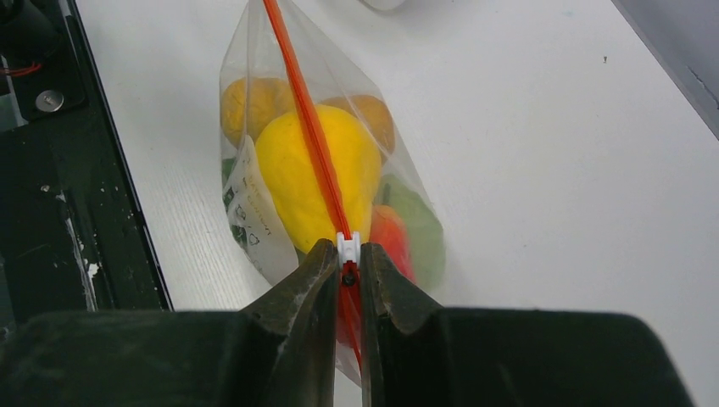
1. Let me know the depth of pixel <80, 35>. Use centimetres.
around 46.1 centimetres
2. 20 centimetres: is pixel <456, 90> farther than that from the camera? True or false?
true
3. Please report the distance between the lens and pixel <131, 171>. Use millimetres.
around 414 millimetres
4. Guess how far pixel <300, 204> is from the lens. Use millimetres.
around 165 millimetres
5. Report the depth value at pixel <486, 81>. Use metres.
around 0.478 metres
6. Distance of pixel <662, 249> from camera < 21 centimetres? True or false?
false
